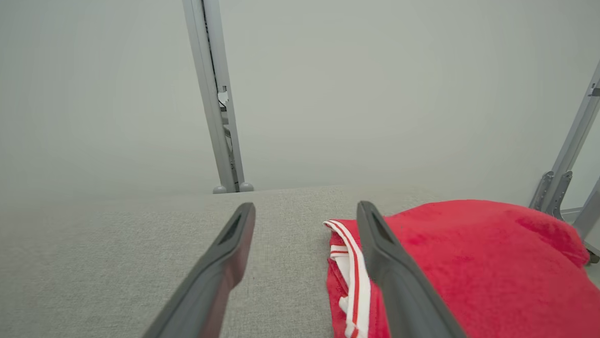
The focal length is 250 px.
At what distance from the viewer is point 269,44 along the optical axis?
597mm

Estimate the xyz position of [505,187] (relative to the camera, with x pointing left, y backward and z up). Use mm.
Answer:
(-657, -790, -57)

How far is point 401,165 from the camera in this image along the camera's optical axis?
73.8cm

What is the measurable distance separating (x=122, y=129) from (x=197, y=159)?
19.0 cm

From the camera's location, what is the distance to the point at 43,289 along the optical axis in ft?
0.754

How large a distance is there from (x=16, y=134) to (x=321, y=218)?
80.3 centimetres

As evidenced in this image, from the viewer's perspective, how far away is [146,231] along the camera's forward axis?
31.5 cm

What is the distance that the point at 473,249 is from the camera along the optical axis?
0.196 meters

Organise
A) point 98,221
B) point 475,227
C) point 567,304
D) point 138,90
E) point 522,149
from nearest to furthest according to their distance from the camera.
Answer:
point 567,304
point 475,227
point 98,221
point 138,90
point 522,149

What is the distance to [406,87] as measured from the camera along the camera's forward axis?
2.149 feet

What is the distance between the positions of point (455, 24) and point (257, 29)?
464 millimetres

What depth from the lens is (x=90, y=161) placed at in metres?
0.657

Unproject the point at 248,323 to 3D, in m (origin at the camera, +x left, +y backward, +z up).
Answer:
(0.043, -0.201, -0.128)

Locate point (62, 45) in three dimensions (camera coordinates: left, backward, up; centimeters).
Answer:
(52.3, -55.4, 27.2)

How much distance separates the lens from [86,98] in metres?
0.600

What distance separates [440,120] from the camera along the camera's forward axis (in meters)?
0.694

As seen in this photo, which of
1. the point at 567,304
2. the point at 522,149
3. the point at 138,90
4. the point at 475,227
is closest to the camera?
the point at 567,304

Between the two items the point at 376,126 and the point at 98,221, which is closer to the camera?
the point at 98,221

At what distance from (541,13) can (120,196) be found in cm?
119.1

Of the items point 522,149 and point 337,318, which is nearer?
point 337,318

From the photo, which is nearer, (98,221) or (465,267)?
(465,267)

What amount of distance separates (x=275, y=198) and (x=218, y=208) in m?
0.087

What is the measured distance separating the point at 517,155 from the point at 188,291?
38.32 inches
